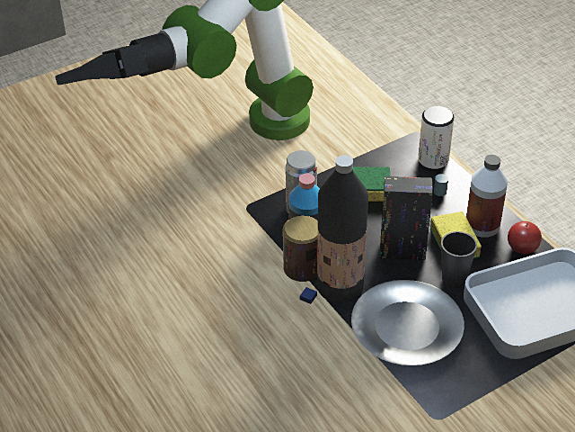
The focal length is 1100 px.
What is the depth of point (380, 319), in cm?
201.2
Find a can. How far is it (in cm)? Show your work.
Pixel: (436, 137)
Edges: (433, 168), (439, 106)
Size in the image = √((439 − 433)² + (168 − 106)²) = 62 px
Real size ≈ 13.3 cm
Distance = focal length × real size ÷ size in the image = 1100 × 13.3 ÷ 62 = 236.0 cm
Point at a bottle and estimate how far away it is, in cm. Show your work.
Pixel: (341, 234)
Edges: (318, 228), (366, 229)
Size in the image = √((366 − 318)² + (229 − 228)²) = 48 px
Real size ≈ 8.4 cm
Distance = focal length × real size ÷ size in the image = 1100 × 8.4 ÷ 48 = 192.5 cm
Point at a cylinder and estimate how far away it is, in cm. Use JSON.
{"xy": [440, 184], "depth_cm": 223.3}
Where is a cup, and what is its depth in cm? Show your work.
Pixel: (456, 257)
Edges: (459, 231), (459, 287)
Size in the image = 287 − 231 = 56 px
Real size ≈ 10.6 cm
Distance = focal length × real size ÷ size in the image = 1100 × 10.6 ÷ 56 = 208.2 cm
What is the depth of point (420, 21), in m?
3.881
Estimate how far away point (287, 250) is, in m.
2.043
